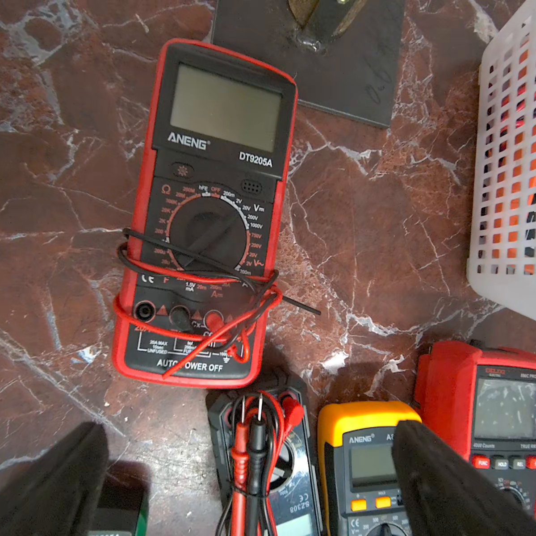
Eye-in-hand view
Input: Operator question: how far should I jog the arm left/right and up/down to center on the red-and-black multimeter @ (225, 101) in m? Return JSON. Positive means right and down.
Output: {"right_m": -0.013, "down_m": -0.089}
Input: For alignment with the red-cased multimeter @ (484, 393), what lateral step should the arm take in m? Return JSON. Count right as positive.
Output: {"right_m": 0.159}
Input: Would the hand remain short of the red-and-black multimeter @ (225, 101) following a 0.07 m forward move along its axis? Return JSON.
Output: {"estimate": true}
